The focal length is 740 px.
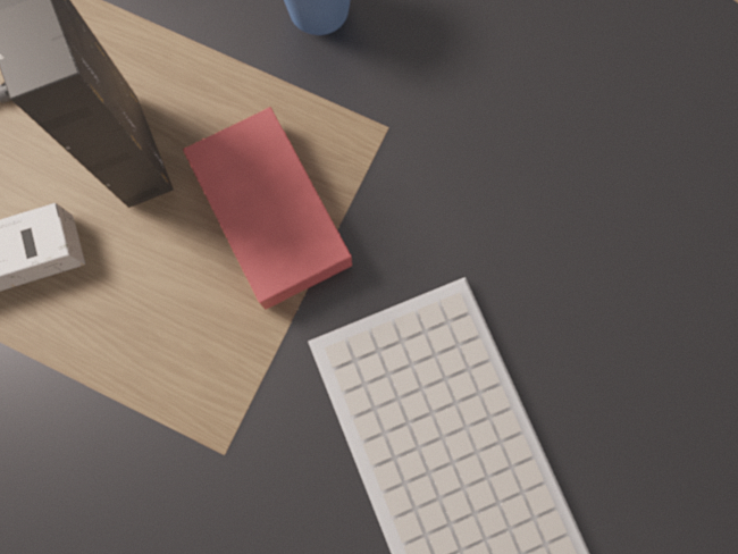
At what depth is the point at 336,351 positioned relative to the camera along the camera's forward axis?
55.2 cm

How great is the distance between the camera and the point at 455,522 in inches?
20.92

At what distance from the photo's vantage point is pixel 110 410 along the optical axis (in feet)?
1.83

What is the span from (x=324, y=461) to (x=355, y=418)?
0.137ft

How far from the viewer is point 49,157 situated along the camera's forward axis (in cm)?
59.8

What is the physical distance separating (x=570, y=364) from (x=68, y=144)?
1.280 feet

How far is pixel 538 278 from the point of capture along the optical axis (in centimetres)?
58.1

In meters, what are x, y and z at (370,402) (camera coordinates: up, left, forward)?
(-0.093, -0.001, 0.548)

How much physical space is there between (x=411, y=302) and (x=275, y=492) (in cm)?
17.3

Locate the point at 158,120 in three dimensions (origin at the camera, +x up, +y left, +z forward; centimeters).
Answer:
(12.9, 17.4, 60.5)

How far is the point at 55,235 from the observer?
55.0 cm

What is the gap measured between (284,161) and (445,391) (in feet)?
0.69

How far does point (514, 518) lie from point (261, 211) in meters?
0.29

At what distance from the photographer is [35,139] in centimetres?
60.1

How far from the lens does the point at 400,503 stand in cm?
53.1

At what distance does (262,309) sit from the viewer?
57.4 cm

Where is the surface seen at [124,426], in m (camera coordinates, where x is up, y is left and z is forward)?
(-0.112, 0.184, 0.557)

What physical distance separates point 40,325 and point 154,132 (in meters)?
0.18
